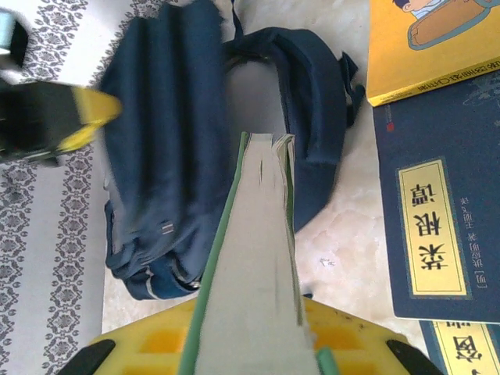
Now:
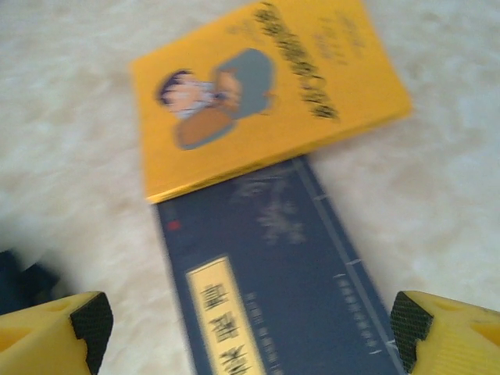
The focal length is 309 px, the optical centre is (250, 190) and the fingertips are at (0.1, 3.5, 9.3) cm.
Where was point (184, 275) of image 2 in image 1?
[392, 173]
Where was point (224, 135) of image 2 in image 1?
[470, 28]
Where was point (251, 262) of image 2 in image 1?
[470, 168]
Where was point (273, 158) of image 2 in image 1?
out of view
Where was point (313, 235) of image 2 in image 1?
out of view
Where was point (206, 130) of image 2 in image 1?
[447, 25]
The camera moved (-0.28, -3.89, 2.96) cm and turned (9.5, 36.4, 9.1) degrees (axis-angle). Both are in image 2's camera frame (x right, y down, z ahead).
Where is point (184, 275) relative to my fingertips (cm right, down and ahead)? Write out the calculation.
Match in image 1: (392, 173)
Lens distortion: small
Without the rotation = (392, 173) rotated by (-9.5, -36.4, -9.1) degrees = (186, 220)
Shift in y = 220 - 275 = -55 px
Pixels from centre = 220 - 190 = 30 px
Depth = (focal length * move down - pixels from centre * move ahead) / shift = (309 * (-3.89) - 30 * 2.96) / (-55) = (-1202.01 - 88.8) / (-55) = -1290.81 / (-55) = 23.5 cm
Right of the camera = (x - centre x) * depth / focal length = (184 - 250) * 23.5 / 309 = -5.0 cm
Down from the camera = (y - centre y) * depth / focal length = (275 - 190) * 23.5 / 309 = 6.5 cm
Offset = (right, down, depth) - fingertips = (-5.0, 6.5, 23.5) - (0.1, 3.5, 9.3) = (-5.1, 3.0, 14.2) cm
Between the fingers? no
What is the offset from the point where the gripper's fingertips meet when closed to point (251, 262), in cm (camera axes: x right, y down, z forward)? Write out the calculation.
Match in image 1: (470, 168)
Lens distortion: small
Without the rotation = (470, 168) rotated by (-9.5, -36.4, -9.1) degrees = (244, 206)
Shift in y = 206 - 262 = -56 px
Pixels from centre = 206 - 190 = 16 px
Depth = (focal length * move down - pixels from centre * move ahead) / shift = (309 * (-3.89) - 16 * 2.96) / (-56) = (-1202.01 - 47.36) / (-56) = -1249.37 / (-56) = 22.3 cm
Right of the camera = (x - centre x) * depth / focal length = (251 - 250) * 22.3 / 309 = 0.1 cm
Down from the camera = (y - centre y) * depth / focal length = (262 - 190) * 22.3 / 309 = 5.2 cm
Offset = (right, down, depth) - fingertips = (0.1, 5.2, 22.3) - (0.1, 3.5, 9.3) = (0.0, 1.7, 13.0) cm
Between the fingers? no
